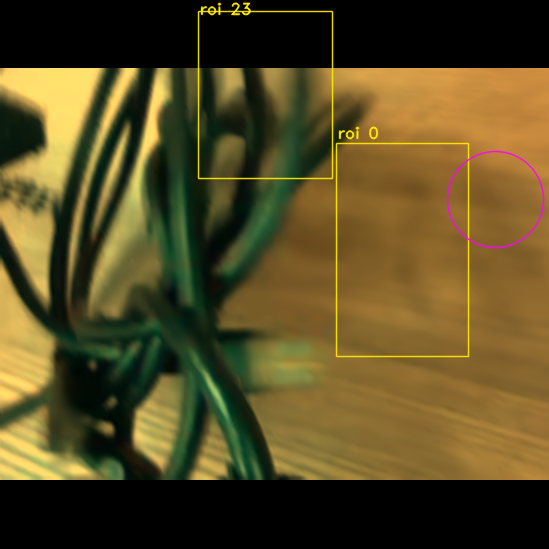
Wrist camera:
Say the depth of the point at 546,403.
7.9 inches

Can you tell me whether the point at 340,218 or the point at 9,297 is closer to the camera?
The point at 340,218

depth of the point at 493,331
8.2 inches

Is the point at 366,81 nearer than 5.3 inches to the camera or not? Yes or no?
No

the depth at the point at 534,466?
7.9 inches

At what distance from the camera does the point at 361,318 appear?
9.0 inches

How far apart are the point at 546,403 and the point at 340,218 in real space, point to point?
4.1 inches

